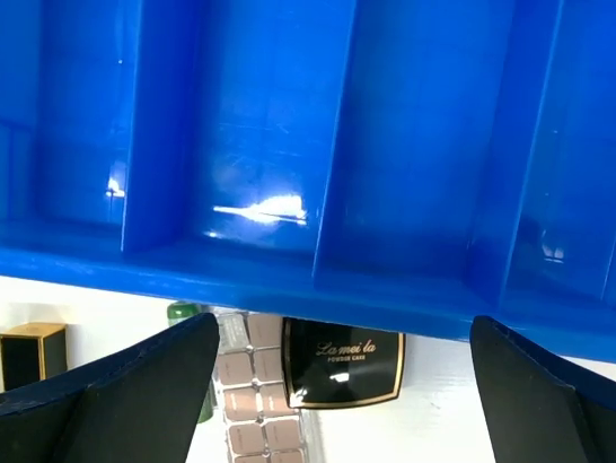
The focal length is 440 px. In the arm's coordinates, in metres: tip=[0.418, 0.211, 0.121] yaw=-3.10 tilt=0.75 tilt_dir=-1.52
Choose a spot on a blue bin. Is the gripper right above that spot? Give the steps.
Blue bin: pixel (415, 166)
Spot straight below the gripper: (345, 311)
Error right in the picture ≈ 0.035 m
Error up in the picture ≈ 0.062 m
Picture right, in the arm's axes = (cos(yaw), sin(yaw)) = (cos(-3.10), sin(-3.10)) = (-0.999, -0.042)
Picture up, in the arm's axes = (-sin(yaw), cos(yaw)) = (0.042, -0.999)
Move = error right · picture right + error up · picture up = 0.035 · (-0.999, -0.042) + 0.062 · (0.042, -0.999) = (-0.032, -0.063) m
New position = tip + move = (0.418, 0.211) + (-0.032, -0.063) = (0.386, 0.148) m
Length of the move = √((-0.032)² + (-0.063)²) = 0.071 m
Lined up (within 0.02 m)? 0.071 ≥ 0.02, so no
